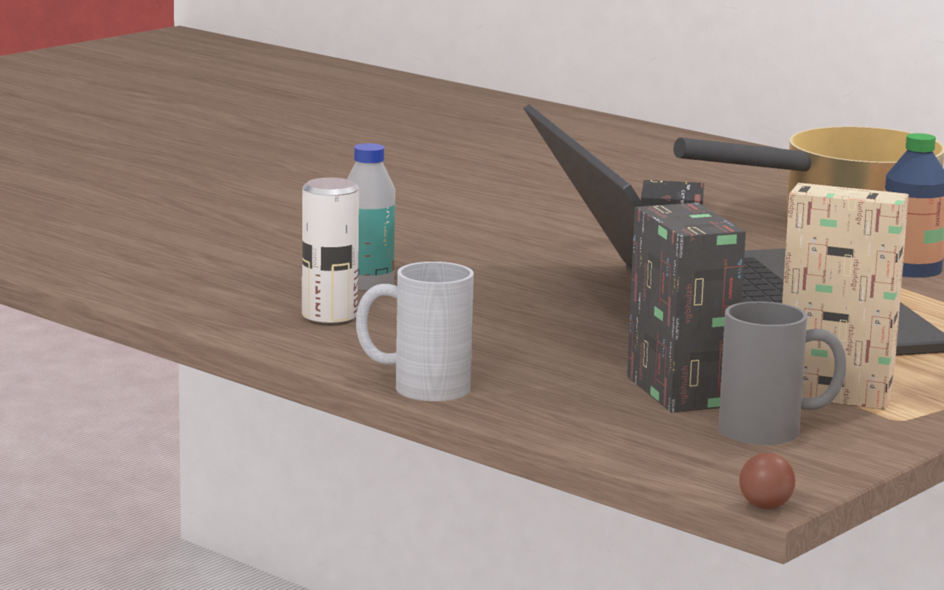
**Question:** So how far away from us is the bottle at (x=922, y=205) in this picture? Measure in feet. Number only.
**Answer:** 8.1

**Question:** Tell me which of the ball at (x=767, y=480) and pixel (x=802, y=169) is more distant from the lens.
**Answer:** pixel (x=802, y=169)

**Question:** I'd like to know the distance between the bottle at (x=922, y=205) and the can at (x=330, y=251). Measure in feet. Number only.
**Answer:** 2.1

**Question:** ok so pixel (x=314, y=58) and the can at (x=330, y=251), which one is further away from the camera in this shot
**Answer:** pixel (x=314, y=58)

